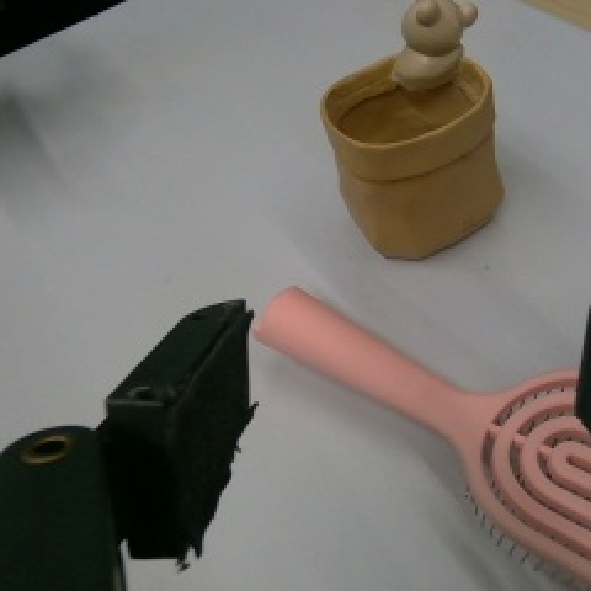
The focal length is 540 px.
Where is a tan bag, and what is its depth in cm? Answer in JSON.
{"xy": [410, 156], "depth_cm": 22.4}
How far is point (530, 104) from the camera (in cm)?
33.1
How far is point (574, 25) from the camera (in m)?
0.369
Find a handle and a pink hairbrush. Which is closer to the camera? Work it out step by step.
Handle: pixel (301, 328), depth ≈ 23.1 cm
Pink hairbrush: pixel (547, 493), depth ≈ 17.8 cm
Compare the depths: 17.8 < 23.1
Closer: pink hairbrush
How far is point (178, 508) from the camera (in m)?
0.069
